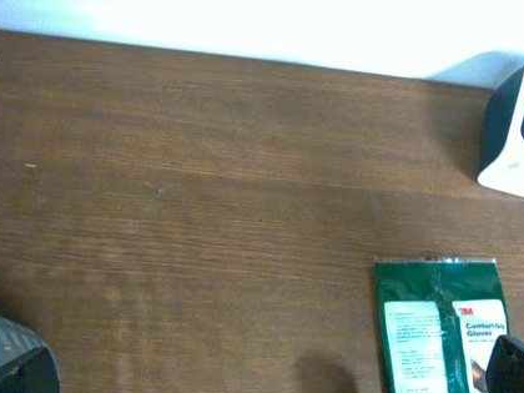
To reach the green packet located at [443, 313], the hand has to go right.
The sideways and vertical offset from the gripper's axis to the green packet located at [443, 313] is 7.0 in to the right and 7.1 in down.
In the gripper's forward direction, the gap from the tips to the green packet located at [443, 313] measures 9.7 in.
